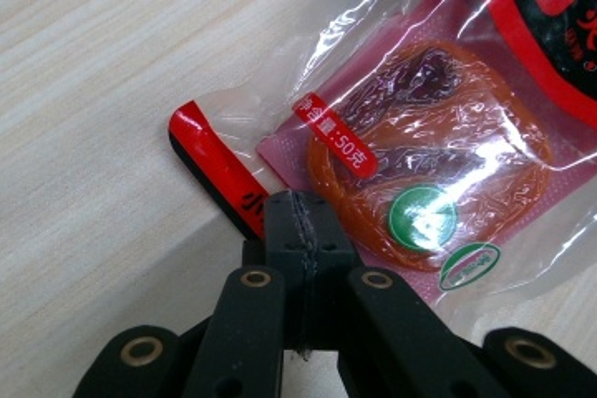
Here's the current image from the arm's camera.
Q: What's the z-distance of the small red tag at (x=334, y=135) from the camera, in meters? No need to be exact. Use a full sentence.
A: The estimated depth of the small red tag at (x=334, y=135) from the camera is 0.09 m.
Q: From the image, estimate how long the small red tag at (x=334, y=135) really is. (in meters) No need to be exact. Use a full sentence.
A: Along its longest axis, the small red tag at (x=334, y=135) measures 0.03 m.
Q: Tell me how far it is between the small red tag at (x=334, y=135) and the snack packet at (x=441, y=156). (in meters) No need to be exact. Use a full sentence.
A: The snack packet at (x=441, y=156) lies at a distance from the small red tag at (x=334, y=135) of about 0.03 m.
